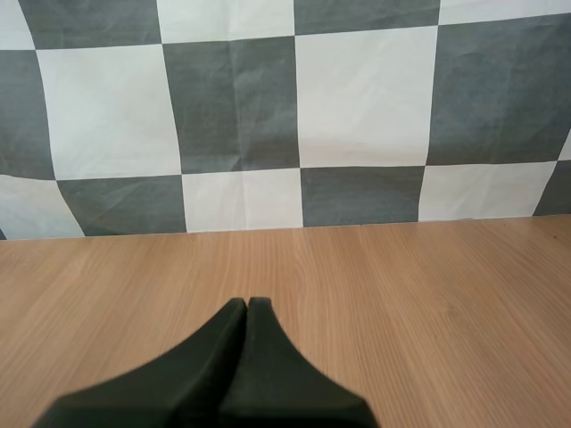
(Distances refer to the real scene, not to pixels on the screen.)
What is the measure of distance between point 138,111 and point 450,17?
37.1 centimetres

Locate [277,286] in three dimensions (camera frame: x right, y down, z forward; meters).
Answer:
(-0.010, 0.071, 0.354)

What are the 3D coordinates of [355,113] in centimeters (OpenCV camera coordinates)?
(8.1, -12.5, 41.3)

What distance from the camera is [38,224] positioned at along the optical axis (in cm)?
47.4

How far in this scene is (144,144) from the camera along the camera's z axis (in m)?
0.437

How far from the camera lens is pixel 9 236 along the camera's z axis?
1.614 ft

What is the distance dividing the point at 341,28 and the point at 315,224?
0.237 metres

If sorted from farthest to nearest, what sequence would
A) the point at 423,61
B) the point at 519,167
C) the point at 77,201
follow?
the point at 77,201 → the point at 519,167 → the point at 423,61

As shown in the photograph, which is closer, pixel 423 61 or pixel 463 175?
pixel 423 61

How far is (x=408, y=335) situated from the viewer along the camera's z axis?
0.973 ft

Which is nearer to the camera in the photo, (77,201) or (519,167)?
(519,167)

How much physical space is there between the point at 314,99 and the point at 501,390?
335 mm

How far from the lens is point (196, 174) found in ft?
1.481

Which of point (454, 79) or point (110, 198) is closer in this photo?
point (454, 79)

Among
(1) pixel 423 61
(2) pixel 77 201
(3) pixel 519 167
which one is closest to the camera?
(1) pixel 423 61

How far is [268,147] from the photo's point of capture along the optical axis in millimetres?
438

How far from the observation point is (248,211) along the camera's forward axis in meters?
0.464

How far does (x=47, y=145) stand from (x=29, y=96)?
5.9 cm

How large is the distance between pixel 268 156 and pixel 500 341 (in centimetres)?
31.3

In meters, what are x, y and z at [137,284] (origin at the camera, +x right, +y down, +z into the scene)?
(-0.154, 0.069, 0.353)

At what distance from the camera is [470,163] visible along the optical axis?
0.427 metres

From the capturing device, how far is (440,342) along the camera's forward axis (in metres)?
0.289

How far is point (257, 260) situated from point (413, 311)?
17.1 centimetres
